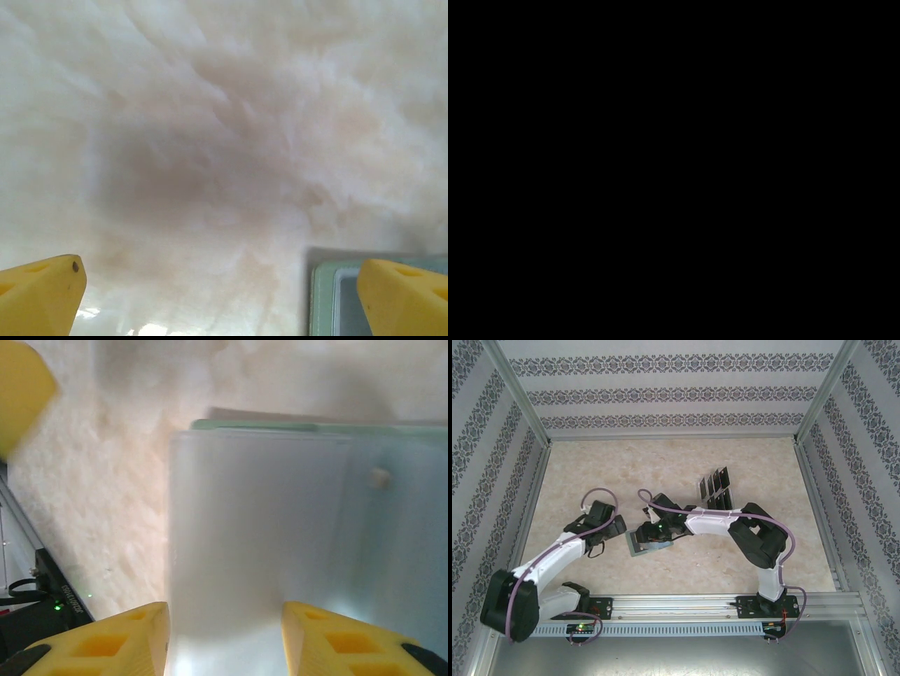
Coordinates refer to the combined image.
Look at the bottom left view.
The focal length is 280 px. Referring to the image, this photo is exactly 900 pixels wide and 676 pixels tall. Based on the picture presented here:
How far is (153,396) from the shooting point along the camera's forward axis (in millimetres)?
156

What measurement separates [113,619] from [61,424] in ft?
0.77

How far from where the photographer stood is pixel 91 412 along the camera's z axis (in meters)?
0.21

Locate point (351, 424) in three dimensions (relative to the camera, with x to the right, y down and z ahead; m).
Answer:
(0.042, -0.029, 0.091)

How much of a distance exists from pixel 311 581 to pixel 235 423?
0.07 m

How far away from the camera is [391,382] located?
0.270 feet

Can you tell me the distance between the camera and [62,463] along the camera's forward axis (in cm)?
26.2

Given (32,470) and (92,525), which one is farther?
(32,470)

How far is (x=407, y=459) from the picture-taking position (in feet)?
0.26

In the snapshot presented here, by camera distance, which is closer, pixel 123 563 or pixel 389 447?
pixel 389 447

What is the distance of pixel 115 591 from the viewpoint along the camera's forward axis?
0.23 meters

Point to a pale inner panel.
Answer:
(266, 536)

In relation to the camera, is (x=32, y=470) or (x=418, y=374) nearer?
(x=418, y=374)

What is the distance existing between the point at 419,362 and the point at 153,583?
0.18m

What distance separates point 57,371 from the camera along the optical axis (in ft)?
0.78

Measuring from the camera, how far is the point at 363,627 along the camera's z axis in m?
0.07

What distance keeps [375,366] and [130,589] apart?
20.5 cm

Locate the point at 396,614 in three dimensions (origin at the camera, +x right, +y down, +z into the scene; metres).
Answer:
(0.057, 0.034, 0.090)
